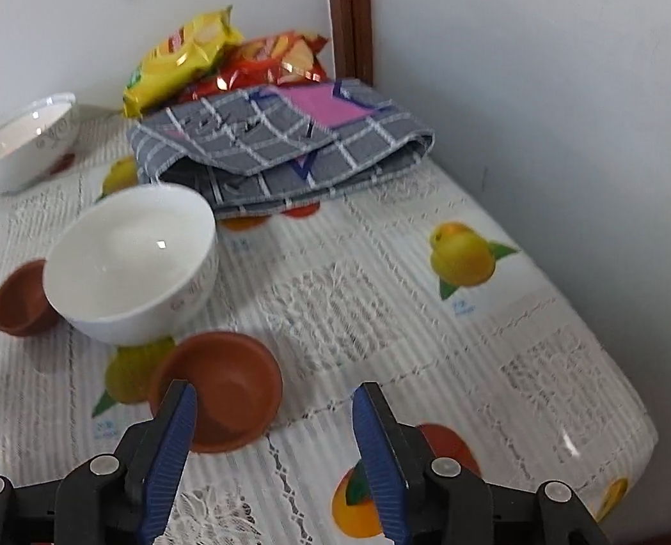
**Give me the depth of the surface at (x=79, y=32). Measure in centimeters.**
41.3 cm

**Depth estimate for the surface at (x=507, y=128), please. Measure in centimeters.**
41.2 cm

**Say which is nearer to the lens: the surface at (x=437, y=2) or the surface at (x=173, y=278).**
the surface at (x=173, y=278)

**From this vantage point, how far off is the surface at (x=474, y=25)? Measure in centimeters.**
38.0 cm

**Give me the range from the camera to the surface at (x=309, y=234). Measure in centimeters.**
30.9 cm

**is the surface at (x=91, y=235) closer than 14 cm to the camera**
no

